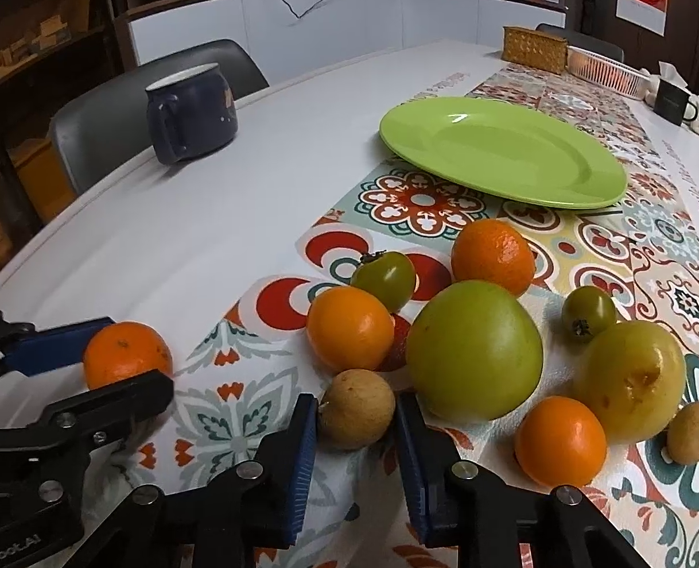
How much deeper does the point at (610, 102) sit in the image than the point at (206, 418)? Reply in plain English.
37.2 cm behind.
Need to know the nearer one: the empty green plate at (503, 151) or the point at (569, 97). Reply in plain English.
The empty green plate at (503, 151), it seems.
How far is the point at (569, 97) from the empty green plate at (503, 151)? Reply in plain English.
They're about 37.5 cm apart.
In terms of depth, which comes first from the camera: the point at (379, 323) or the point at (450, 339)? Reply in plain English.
Going with the point at (450, 339).
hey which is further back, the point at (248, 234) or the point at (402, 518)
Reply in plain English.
The point at (248, 234).
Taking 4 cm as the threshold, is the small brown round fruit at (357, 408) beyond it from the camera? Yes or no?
Yes.
